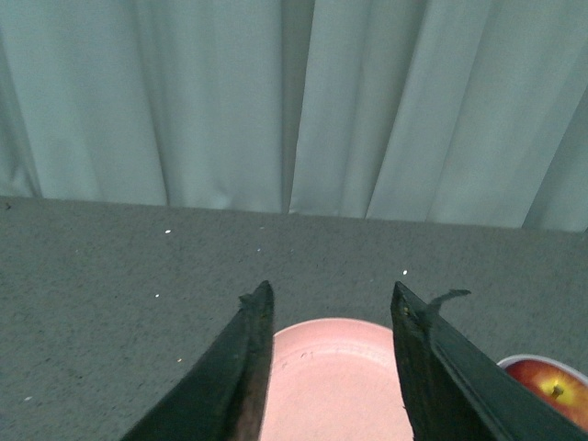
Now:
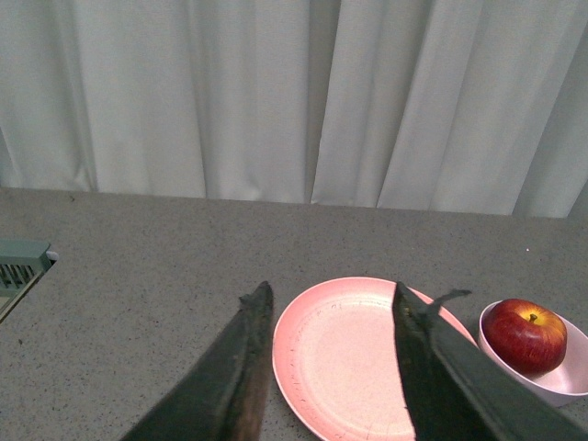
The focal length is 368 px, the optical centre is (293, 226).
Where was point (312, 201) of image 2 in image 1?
[291, 210]
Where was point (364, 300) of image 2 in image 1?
[341, 349]
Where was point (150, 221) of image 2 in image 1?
[96, 236]
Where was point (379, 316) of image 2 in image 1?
[360, 369]
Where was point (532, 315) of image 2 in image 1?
[556, 387]
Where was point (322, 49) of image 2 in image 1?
[299, 29]
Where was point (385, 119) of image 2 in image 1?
[376, 117]
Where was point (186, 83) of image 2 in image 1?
[133, 70]
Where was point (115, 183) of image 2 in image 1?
[60, 187]
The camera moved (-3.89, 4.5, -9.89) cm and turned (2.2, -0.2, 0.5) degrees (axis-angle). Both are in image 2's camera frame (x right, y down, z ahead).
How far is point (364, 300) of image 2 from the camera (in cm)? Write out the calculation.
Same point in image 1: (341, 349)
Lens distortion: small
With the camera's turn undone = (341, 349) rotated by (-2.2, 0.2, -0.5) degrees = (344, 365)
Shift in y = 365 - 300 = 65 px
Pixels from centre = 365 - 226 = 139 px
Depth = (focal length × move down - pixels from centre × move ahead) / shift = (368 × 4.5 - 139 × (-9.89)) / 65 = (1656 - (-1374.71)) / 65 = 3030.71 / 65 = 46.6 cm
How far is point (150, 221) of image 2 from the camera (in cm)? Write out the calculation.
Same point in image 1: (96, 236)
Lens distortion: small
With the camera's turn undone = (96, 236) rotated by (-2.2, 0.2, -0.5) degrees = (97, 252)
Shift in x = 97 - 150 = -53 px
Pixels from centre = 97 - 293 = -196 px
Depth = (focal length × move right - pixels from centre × move ahead) / shift = (368 × (-3.89) - (-196) × (-9.89)) / (-53) = (-1431.52 - 1938.44) / (-53) = -3369.96 / (-53) = 63.6 cm
